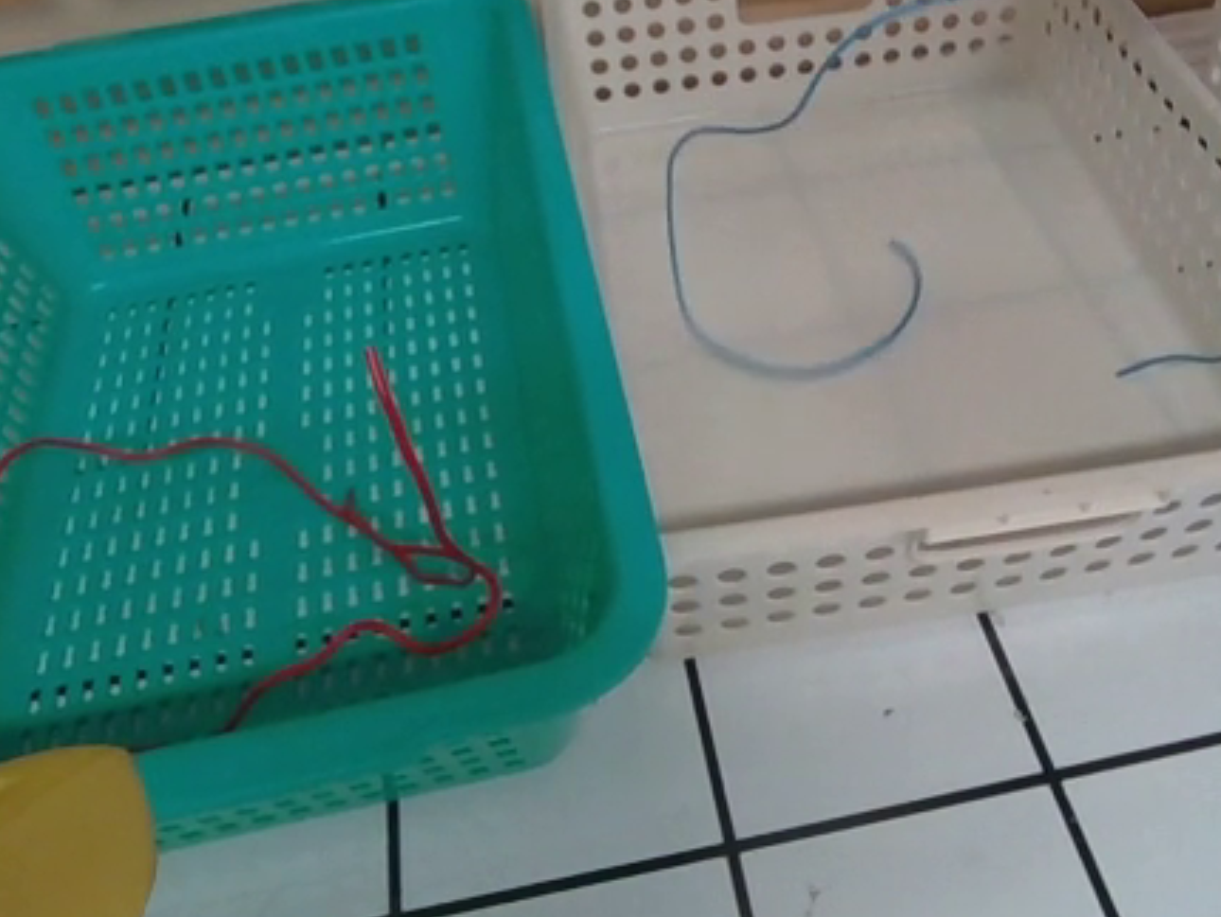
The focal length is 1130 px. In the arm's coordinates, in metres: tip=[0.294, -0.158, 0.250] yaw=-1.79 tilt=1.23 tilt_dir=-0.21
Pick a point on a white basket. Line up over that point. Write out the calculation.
White basket: at (1032, 549)
Going straight down, the gripper lands: below the picture
Offset right in the picture ≈ 0.094 m
Offset up in the picture ≈ 0.161 m
Picture right, in the arm's axes = (cos(yaw), sin(yaw)) = (cos(-1.79), sin(-1.79)) = (-0.217, -0.976)
Picture up, in the arm's axes = (-sin(yaw), cos(yaw)) = (0.976, -0.217)
Move = offset right · picture right + offset up · picture up = 0.094 · (-0.217, -0.976) + 0.161 · (0.976, -0.217) = (0.137, -0.127) m
New position = tip + move = (0.294, -0.158) + (0.137, -0.127) = (0.431, -0.285) m
Length of the move = √(0.137² + (-0.127)²) = 0.187 m
Already lined up (within 0.02 m)? 0.187 ≥ 0.02, so no
